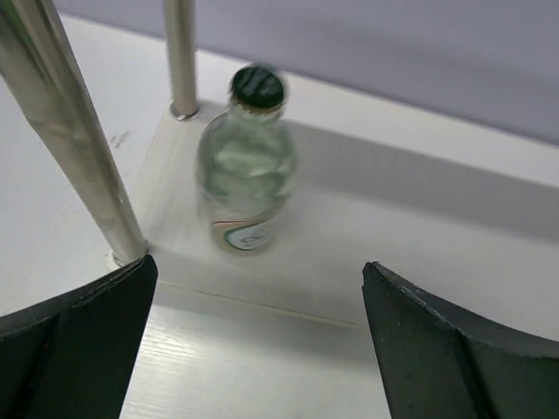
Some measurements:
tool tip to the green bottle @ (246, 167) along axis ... 7.5 centimeters.
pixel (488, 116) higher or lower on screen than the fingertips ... Higher.
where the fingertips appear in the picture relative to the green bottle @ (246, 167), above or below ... Below.
